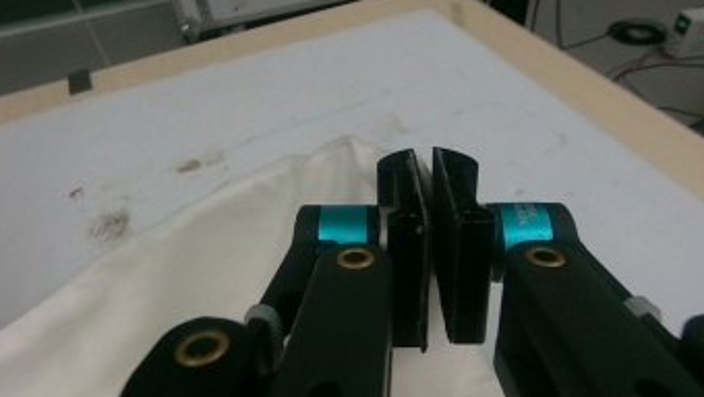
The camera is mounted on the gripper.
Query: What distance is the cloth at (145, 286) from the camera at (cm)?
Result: 25.3 centimeters.
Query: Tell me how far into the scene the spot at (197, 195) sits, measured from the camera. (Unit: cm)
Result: 31.2 centimeters.
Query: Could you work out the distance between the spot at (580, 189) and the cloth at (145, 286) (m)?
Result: 0.265 meters.
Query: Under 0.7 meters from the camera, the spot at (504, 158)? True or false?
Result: True.
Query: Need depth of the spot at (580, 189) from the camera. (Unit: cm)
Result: 27.9 centimeters.
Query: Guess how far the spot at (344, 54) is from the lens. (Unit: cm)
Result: 43.2 centimeters.
